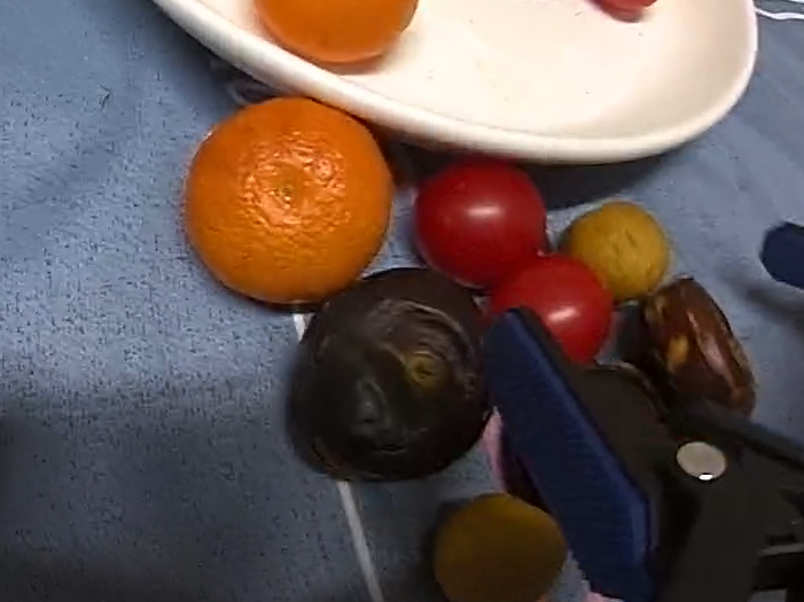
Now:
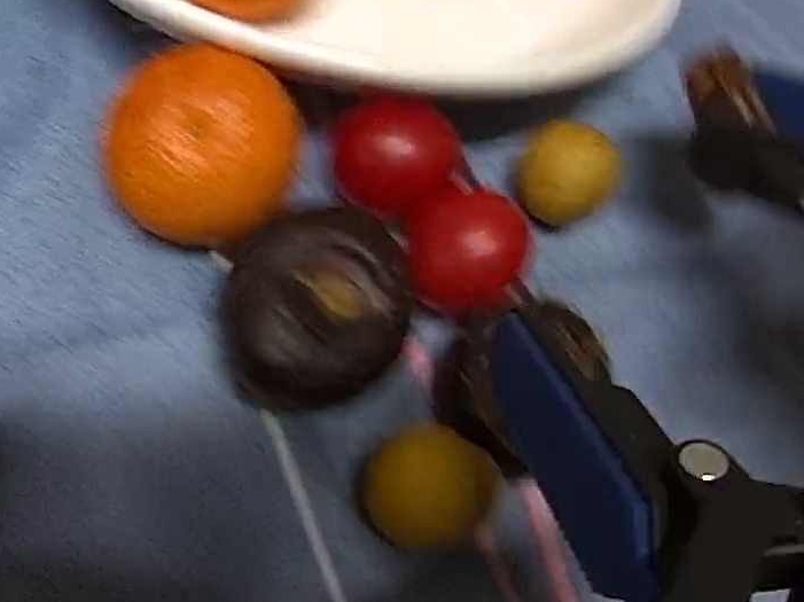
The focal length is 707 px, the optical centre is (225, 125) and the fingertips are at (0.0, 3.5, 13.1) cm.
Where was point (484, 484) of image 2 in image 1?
[552, 557]
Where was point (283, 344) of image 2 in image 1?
[369, 417]
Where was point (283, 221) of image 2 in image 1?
[372, 288]
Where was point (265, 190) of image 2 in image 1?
[356, 255]
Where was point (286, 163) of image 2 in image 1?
[377, 227]
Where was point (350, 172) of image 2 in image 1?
[436, 238]
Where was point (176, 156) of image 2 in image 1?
[265, 213]
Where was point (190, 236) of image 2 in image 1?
[276, 298]
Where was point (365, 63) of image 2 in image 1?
[453, 120]
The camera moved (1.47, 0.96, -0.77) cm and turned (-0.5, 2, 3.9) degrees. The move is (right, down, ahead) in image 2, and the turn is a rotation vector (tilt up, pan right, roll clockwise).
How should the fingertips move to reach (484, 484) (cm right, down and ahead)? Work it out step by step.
Same point in image 1: (552, 557)
Lens distortion: too large to triangulate
Estimated depth ~ 11.5 cm
Right of the camera ~ 4.9 cm
Down from the camera ~ 6.8 cm
From the fingertips = (right, down, depth) - fingertips = (4.9, 6.8, 11.5) - (0.0, 3.5, 13.1) = (4.9, 3.3, -1.6) cm
Is that point where the fingertips would close? no
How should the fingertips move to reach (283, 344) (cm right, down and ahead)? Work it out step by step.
Same point in image 1: (369, 417)
Lens distortion: too large to triangulate
Estimated depth ~ 13.0 cm
Right of the camera ~ 1.1 cm
Down from the camera ~ 4.2 cm
From the fingertips = (right, down, depth) - fingertips = (1.1, 4.2, 13.0) - (0.0, 3.5, 13.1) = (1.1, 0.7, -0.1) cm
Is that point where the fingertips would close? yes
